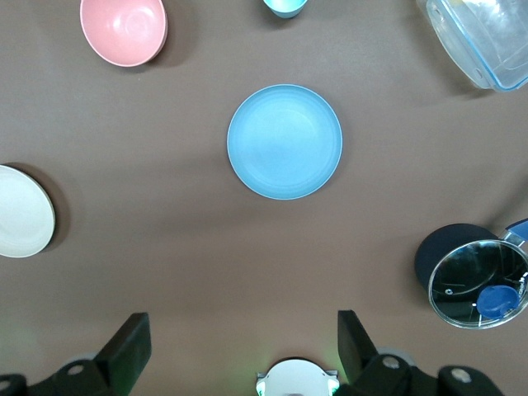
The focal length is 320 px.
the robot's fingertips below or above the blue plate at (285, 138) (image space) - below
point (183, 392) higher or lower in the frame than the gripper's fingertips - lower
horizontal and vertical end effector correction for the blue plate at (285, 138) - right 0.05 m; up 0.12 m
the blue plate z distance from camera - 0.56 m
